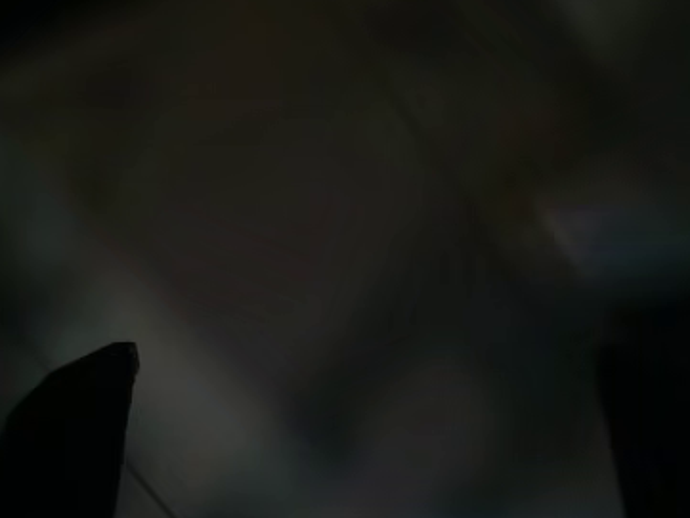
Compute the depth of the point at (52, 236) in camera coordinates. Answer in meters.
Around 0.803 meters.
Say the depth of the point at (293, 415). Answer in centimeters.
Around 84.2 centimeters.
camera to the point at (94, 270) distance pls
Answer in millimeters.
Around 803 millimeters.
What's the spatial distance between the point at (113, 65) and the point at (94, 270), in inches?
Around 9.1 inches.
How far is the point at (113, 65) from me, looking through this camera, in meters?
Around 0.856 meters.
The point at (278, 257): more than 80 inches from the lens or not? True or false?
False.
